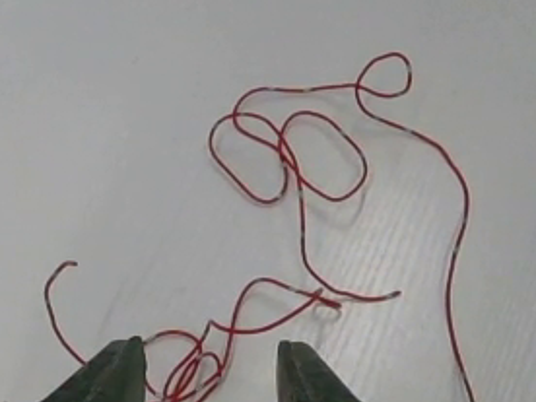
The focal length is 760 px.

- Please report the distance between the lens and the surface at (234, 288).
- 294 mm
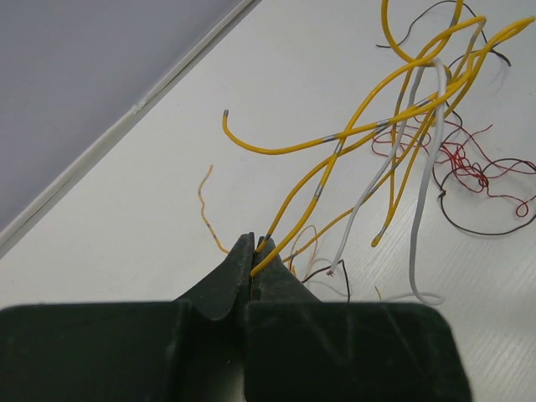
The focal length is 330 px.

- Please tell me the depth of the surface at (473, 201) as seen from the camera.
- 363 mm
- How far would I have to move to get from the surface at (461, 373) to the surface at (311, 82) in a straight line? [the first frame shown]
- 138 mm
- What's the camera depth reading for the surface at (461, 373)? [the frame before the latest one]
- 272 mm
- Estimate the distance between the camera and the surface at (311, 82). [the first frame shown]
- 333 mm
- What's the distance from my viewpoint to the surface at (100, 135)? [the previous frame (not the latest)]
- 330 mm
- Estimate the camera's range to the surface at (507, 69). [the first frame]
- 328 mm
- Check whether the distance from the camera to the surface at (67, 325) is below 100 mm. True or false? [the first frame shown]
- false
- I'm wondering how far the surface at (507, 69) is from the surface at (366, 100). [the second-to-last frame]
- 61 mm
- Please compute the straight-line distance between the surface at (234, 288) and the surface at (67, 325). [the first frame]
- 67 mm
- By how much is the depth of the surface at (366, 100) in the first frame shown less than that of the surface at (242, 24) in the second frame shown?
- 250 mm
